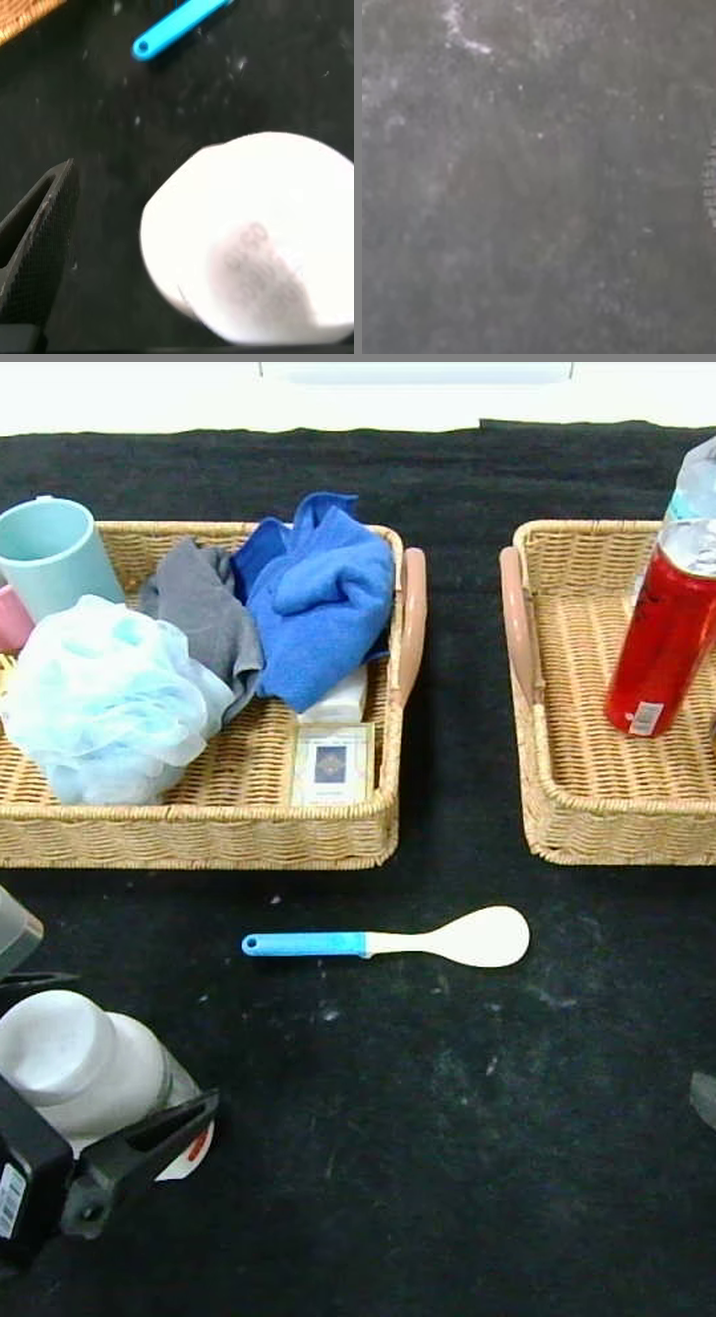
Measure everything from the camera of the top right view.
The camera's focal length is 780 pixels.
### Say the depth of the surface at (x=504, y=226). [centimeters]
24.5 cm

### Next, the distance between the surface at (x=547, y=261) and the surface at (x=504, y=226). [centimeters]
1.7 cm

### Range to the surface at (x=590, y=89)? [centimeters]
25.4 cm

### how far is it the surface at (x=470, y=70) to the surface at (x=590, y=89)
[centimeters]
3.9 cm

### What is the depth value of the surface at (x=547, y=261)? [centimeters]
24.2 cm

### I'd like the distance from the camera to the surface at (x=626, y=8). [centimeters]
26.0 cm

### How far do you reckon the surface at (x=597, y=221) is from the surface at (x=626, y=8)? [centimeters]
7.0 cm

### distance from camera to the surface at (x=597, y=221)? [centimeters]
24.4 cm

